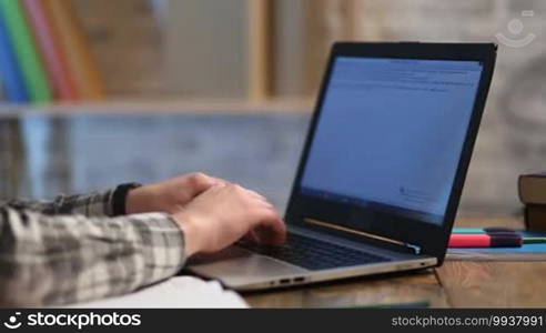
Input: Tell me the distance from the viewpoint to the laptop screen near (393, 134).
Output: 6 ft
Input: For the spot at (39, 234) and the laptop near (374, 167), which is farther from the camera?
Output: the laptop near (374, 167)
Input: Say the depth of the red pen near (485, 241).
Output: 6 ft
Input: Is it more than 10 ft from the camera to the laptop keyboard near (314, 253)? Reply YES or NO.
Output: NO
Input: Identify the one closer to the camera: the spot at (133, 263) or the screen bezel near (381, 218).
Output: the spot at (133, 263)
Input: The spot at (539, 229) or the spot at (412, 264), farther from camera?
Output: the spot at (539, 229)
